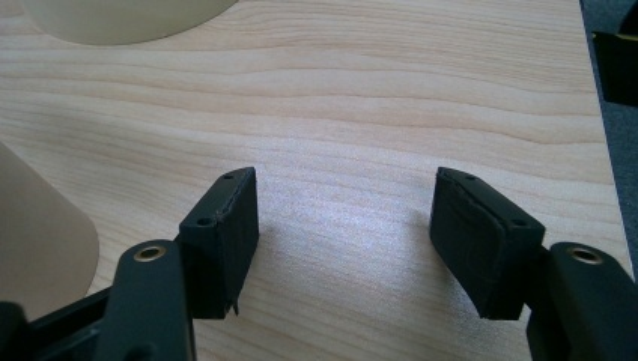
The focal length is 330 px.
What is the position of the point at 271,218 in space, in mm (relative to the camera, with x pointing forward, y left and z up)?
(111, 16, -13)

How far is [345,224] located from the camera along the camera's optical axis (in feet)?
0.360

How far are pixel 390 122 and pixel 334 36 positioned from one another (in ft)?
0.188

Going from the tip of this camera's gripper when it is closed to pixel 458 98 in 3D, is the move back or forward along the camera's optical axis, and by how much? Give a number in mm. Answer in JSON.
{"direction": "forward", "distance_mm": 24}

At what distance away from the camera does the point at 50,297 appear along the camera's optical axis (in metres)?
0.090

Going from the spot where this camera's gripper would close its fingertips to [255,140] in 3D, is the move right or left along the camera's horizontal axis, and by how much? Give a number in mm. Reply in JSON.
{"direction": "left", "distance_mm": 34}

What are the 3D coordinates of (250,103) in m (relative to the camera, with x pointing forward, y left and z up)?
(0.138, 0.029, 0.033)

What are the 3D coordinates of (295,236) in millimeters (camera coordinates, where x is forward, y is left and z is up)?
(108, 7, -19)

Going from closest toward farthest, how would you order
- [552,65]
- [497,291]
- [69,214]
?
[497,291] → [69,214] → [552,65]

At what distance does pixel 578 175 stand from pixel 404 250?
2.82 inches

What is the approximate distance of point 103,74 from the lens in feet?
0.488

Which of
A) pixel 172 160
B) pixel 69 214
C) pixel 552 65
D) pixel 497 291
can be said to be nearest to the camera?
pixel 497 291

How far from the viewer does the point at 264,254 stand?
10.5 centimetres

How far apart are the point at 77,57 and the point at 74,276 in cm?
11.3

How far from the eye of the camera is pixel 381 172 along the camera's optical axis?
0.392 ft

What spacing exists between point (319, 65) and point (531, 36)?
0.103 m

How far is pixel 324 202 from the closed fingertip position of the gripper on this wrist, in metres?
0.007

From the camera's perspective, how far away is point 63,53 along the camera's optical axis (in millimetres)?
157

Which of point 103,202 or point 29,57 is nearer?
point 103,202

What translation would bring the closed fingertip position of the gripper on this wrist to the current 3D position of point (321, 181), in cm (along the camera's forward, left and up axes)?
(0.6, 0.8, 0.6)

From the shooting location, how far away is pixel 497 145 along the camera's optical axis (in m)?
0.124

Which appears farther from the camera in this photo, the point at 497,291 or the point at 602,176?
the point at 602,176

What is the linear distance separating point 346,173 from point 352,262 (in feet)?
0.107

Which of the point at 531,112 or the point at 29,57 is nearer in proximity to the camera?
the point at 531,112

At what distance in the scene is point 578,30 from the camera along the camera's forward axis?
15.6cm

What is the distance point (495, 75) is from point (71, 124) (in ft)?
0.596

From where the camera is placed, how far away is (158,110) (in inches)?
5.40
